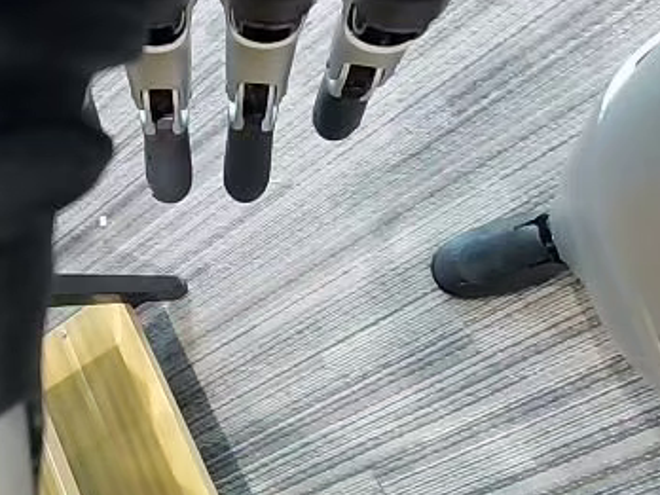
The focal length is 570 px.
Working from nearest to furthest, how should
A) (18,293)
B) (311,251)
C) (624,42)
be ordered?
(18,293) → (624,42) → (311,251)

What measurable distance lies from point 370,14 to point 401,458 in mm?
538

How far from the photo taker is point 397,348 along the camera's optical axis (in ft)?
1.939

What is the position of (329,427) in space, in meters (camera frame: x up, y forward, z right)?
(-0.186, 0.609, -0.004)

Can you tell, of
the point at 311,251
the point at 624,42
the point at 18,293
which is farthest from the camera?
the point at 311,251

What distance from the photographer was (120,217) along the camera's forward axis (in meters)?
0.685

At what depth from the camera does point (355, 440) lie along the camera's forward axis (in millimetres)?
601

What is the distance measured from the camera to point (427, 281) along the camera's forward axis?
1.912 feet

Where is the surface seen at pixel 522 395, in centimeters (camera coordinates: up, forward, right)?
(-13.1, 55.9, 16.6)

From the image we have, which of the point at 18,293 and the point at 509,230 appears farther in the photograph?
the point at 509,230

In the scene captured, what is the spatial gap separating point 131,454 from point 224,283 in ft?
0.672

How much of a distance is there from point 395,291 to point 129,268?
32.3 cm

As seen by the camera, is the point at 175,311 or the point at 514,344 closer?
the point at 514,344

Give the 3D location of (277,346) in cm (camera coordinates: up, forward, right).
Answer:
(-10.7, 62.7, -5.8)

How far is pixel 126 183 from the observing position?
26.89 inches

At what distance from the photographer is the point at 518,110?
1.831 feet

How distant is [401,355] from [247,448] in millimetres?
202

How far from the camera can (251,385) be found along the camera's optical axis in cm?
63.5

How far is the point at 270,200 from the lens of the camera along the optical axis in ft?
2.067

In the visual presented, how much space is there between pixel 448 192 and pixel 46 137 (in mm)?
544

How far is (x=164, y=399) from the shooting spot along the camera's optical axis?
1.845ft

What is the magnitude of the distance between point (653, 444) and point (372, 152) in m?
0.342

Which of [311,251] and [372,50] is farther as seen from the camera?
[311,251]
